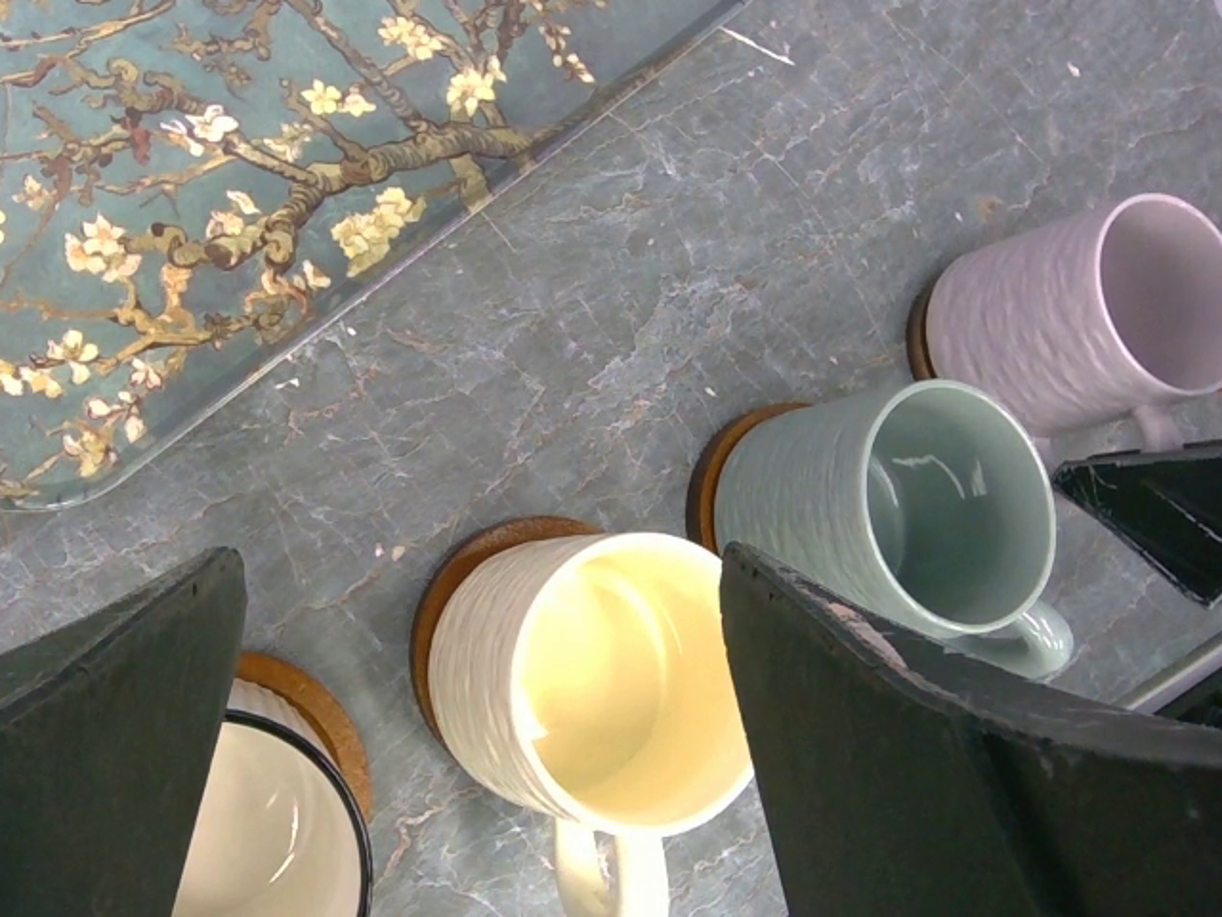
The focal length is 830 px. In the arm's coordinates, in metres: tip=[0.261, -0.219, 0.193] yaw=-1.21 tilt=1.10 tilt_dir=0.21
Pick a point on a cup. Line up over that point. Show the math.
Cup: at (905, 453)
Where the gripper would land: (355, 596)
Offset right in the picture: about 0.217 m
Offset up in the picture: about 0.055 m
Picture right, in the arm's axes = (cos(yaw), sin(yaw)) = (cos(-1.21), sin(-1.21)) = (0.353, -0.936)
Picture up, in the arm's axes = (-sin(yaw), cos(yaw)) = (0.936, 0.353)
Move = offset right * picture right + offset up * picture up = 0.217 * (0.353, -0.936) + 0.055 * (0.936, 0.353) = (0.128, -0.184) m
Goal = tip + move = (0.261, -0.219) + (0.128, -0.184) = (0.389, -0.403) m
Length of the move = sqrt(0.128^2 + (-0.184)^2) = 0.224 m
Lined up before moving (within 0.02 m)? 0.224 >= 0.02, so no
